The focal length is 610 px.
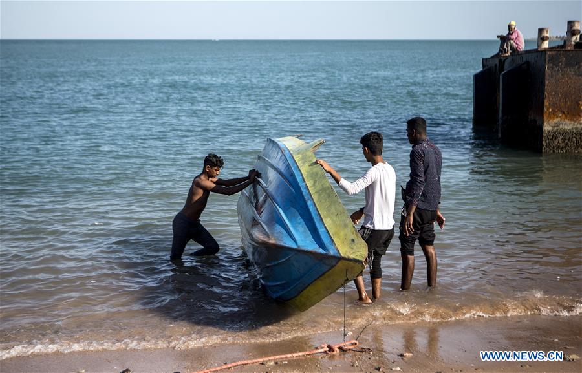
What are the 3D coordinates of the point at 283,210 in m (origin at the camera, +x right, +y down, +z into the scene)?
(-0.07, 0.23, 5.87)

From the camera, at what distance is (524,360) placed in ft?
16.6

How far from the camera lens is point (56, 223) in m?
9.80

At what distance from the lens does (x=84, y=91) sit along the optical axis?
3894 centimetres

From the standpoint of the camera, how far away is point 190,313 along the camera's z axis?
6.34 metres

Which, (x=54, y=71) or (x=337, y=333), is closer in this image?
(x=337, y=333)

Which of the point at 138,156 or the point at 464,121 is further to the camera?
the point at 464,121

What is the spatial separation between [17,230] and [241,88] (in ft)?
114

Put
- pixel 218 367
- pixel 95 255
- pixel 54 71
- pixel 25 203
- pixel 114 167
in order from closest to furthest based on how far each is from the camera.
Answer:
pixel 218 367 < pixel 95 255 < pixel 25 203 < pixel 114 167 < pixel 54 71

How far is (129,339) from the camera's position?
5746 millimetres

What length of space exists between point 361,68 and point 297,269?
66946mm

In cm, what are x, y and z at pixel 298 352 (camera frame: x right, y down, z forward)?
(6, 142, 527)

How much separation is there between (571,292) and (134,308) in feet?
15.3

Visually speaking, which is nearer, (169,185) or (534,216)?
(534,216)

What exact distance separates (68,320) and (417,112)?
23.0 meters

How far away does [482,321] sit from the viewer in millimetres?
5914

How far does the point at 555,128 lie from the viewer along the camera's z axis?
45.2 ft

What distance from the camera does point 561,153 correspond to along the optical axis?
13.9m

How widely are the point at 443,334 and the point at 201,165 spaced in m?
10.4

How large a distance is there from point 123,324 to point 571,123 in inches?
440

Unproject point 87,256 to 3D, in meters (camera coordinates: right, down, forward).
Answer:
(-2.74, 0.95, 8.28)

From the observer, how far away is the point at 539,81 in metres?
13.6

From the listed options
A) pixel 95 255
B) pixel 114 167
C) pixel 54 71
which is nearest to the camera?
pixel 95 255
